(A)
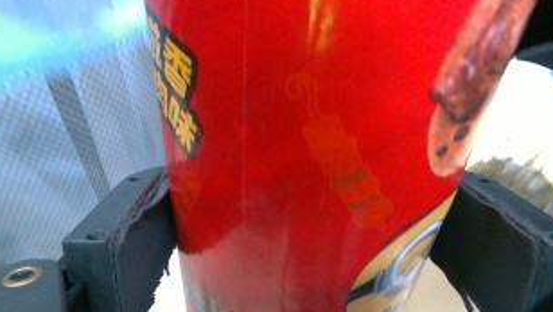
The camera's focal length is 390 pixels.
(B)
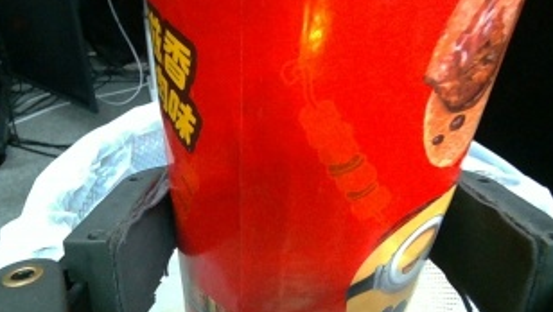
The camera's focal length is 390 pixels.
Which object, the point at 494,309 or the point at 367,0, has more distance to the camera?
The point at 494,309
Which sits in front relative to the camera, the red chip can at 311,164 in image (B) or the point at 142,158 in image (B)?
The red chip can at 311,164 in image (B)
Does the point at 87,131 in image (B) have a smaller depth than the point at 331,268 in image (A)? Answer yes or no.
No
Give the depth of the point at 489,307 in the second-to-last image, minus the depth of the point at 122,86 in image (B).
-195.4 cm
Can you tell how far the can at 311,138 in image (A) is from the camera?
5.6 cm
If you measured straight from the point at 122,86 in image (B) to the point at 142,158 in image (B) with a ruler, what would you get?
200.1 cm
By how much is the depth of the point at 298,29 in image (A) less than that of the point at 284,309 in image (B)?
2.5 cm
